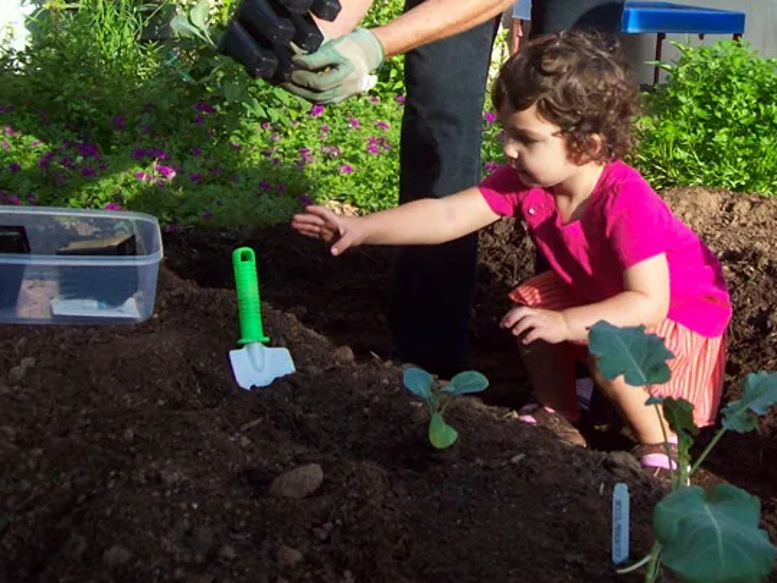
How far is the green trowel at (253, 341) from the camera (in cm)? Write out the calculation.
Opposite edges: (233, 251), (280, 379)
Physical size ≈ 28.0 cm
Apparent size = √((280 − 233)² + (379 − 251)²) = 136 px
Focal length ≈ 1390 px
Distance from the camera = focal length × physical size ÷ apparent size = 1390 × 28.0 ÷ 136 = 286.2 cm
